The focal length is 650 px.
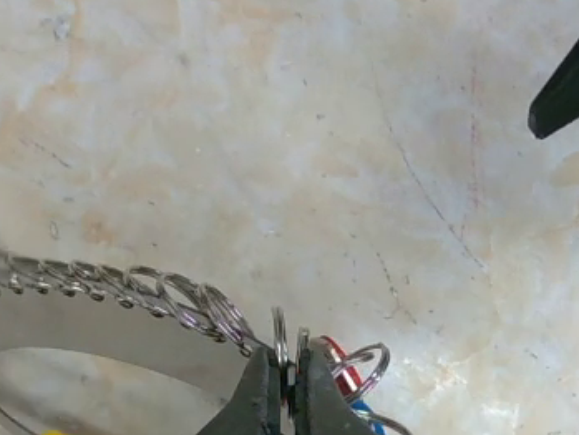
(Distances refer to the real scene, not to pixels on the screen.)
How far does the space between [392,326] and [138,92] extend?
0.453 ft

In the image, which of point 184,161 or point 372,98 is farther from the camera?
point 372,98

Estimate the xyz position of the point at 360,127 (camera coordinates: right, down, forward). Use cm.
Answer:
(3.1, -3.8, 28.4)

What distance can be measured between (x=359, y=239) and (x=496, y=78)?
0.11 meters

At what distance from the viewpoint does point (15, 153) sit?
24.6cm

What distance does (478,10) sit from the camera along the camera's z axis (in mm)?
323

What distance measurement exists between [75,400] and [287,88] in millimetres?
152

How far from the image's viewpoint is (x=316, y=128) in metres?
0.28

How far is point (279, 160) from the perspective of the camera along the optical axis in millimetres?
269

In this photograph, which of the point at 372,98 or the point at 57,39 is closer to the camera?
the point at 57,39

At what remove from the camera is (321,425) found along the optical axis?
3.84 inches

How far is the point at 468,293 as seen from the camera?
26.6 centimetres

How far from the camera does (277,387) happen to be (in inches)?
4.69

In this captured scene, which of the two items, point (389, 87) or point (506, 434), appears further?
point (389, 87)

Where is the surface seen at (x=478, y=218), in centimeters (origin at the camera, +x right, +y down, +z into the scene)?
(8.1, 0.1, 28.0)

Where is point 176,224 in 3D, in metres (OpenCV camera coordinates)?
(-0.043, 0.003, 0.249)

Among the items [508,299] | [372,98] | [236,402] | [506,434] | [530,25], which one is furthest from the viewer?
[530,25]

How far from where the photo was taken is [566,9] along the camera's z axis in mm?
336

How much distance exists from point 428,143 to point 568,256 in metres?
0.08

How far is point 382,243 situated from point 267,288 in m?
0.05

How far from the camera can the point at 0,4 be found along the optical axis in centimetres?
26.7

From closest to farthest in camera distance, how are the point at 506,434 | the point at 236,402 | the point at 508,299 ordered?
the point at 236,402 → the point at 506,434 → the point at 508,299
